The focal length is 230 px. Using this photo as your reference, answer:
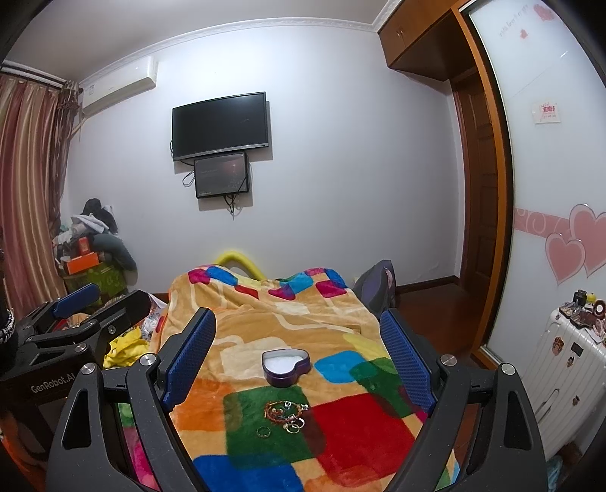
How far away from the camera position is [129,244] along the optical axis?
1.62 m

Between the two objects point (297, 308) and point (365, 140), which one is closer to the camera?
point (297, 308)

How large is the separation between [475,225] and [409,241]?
2.132ft

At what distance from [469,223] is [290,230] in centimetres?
158.6

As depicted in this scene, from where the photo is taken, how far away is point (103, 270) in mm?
1352

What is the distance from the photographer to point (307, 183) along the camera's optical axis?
1634mm

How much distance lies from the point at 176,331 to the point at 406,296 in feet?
5.93

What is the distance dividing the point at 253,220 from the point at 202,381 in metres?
1.37

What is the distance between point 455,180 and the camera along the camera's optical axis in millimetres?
1710

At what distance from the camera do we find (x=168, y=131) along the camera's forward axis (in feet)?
4.77

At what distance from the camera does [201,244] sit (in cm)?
167.7

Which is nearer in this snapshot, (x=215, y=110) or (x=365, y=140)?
(x=215, y=110)

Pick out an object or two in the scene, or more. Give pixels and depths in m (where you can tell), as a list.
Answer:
- bag (376, 289): 1.557 m
- TV (221, 125): 1.416 m
- single ring (264, 432)
- white suitcase (564, 363)
- beaded bracelet (282, 410)

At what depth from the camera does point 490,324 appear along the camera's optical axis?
0.87 metres

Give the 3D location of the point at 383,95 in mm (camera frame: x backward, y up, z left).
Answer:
(-1503, 1256, -710)

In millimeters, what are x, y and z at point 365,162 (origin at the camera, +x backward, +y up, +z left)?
(-1625, 666, -528)

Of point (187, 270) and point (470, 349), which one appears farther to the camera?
point (187, 270)

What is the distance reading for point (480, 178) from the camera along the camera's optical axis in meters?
1.42
